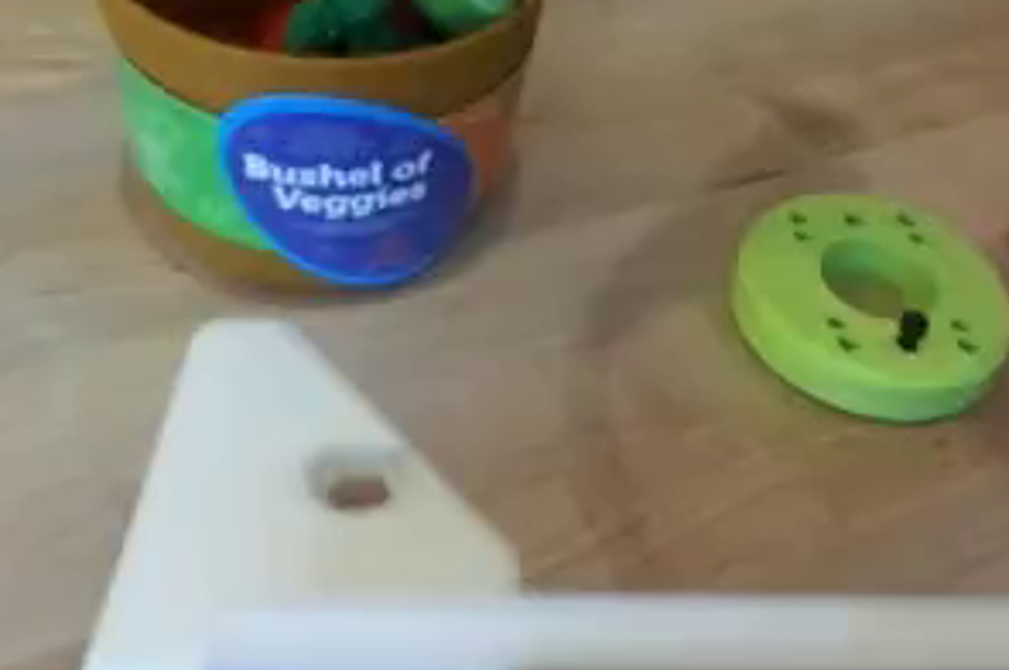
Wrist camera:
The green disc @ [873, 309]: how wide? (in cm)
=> 8.6 cm, roughly.
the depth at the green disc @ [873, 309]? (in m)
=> The camera is 0.409 m from the green disc @ [873, 309].
